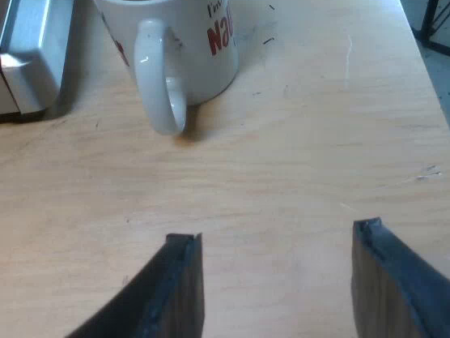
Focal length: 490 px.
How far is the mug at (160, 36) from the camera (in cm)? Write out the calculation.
Physical size ≈ 7.6 cm
Endpoints: (116, 45), (231, 23)
Size in pixels = √((231 - 116)² + (45 - 23)²) = 117 px
Depth = focal length × physical size / size in pixels = 490 × 7.6 / 117 = 31.8 cm
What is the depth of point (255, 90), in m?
0.36
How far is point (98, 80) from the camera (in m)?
0.38
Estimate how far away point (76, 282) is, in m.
0.29
